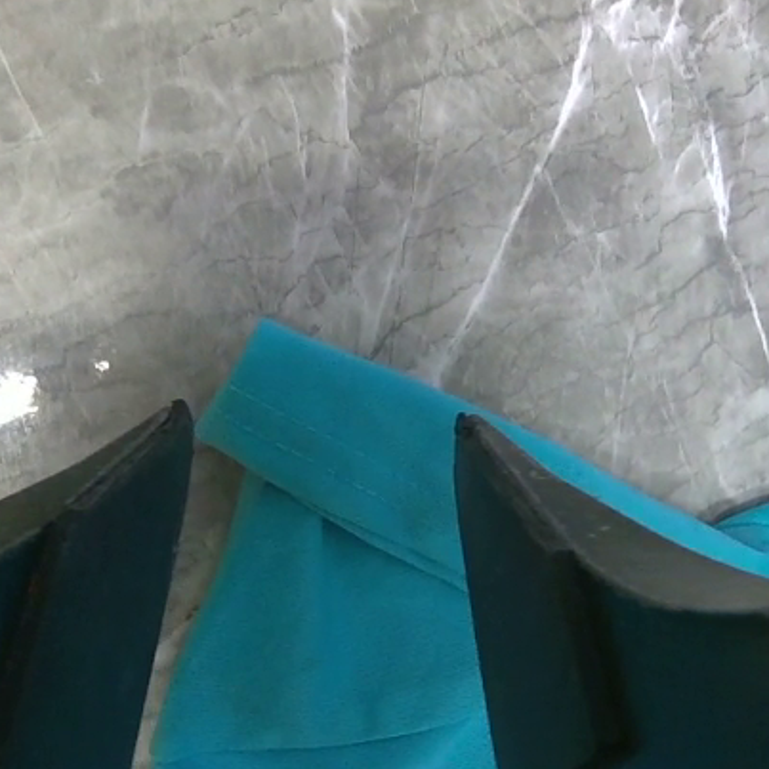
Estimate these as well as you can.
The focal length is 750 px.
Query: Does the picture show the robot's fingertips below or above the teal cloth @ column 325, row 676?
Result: above
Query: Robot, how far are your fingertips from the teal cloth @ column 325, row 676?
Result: 7 centimetres
